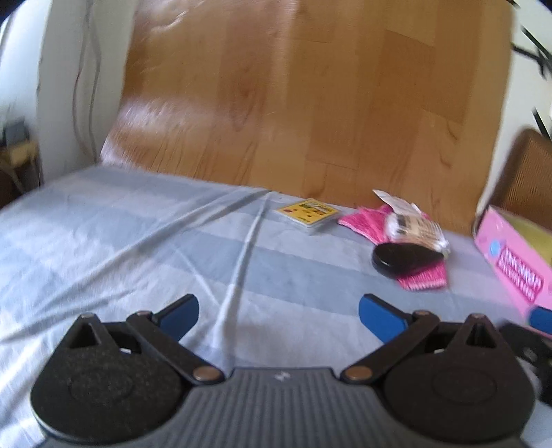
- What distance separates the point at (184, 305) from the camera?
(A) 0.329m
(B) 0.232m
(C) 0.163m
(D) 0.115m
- (D) 0.115m
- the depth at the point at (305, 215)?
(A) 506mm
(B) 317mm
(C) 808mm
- (B) 317mm
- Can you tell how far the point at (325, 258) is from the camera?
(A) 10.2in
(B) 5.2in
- (A) 10.2in
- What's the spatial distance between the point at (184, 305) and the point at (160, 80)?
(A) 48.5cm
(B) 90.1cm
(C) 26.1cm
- (A) 48.5cm
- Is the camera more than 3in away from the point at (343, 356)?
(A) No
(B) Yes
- (B) Yes
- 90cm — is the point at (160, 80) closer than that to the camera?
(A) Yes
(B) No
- (A) Yes
